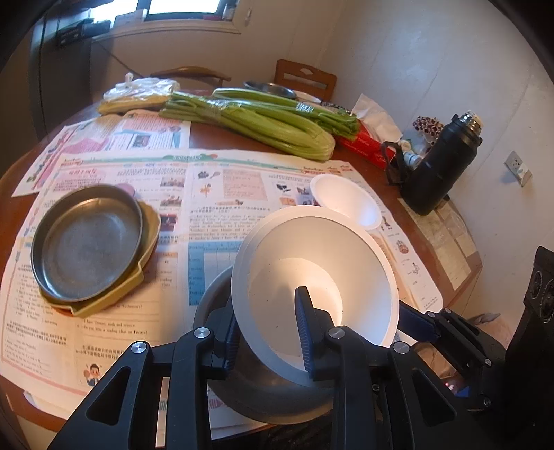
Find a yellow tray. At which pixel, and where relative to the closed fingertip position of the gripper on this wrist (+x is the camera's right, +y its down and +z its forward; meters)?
[145,249], offset (-0.111, -0.024, 0.032)

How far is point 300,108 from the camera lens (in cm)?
43.1

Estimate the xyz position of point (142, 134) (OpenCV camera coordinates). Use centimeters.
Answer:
(-25.7, -20.2, 32.8)

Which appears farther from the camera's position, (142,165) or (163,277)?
(142,165)

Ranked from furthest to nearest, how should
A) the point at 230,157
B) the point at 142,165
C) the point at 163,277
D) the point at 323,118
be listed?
the point at 323,118, the point at 230,157, the point at 142,165, the point at 163,277

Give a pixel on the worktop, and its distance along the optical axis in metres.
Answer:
(215, 137), 0.377 metres

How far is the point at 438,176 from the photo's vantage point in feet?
1.183

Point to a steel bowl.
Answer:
[263, 398]

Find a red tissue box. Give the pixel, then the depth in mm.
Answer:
(367,142), 476 mm

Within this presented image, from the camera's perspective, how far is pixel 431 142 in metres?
0.570

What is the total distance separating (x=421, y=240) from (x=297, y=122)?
1.166 feet

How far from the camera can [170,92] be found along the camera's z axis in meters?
0.404

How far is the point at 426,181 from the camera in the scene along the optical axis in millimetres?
390

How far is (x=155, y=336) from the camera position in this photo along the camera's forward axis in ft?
0.507

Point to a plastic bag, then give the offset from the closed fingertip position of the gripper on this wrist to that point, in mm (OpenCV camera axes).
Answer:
(142, 90), offset (-327, -401, 234)

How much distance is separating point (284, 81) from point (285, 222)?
49.44 inches

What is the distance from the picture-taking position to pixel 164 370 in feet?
0.202

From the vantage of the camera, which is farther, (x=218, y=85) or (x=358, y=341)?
(x=218, y=85)

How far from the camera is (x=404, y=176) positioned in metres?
0.500

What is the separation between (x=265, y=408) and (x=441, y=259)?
457 millimetres

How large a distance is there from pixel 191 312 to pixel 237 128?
358 mm

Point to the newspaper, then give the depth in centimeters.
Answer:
(215, 194), 27.8 centimeters

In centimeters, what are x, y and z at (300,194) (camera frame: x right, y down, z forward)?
(4.2, -6.7, 33.1)
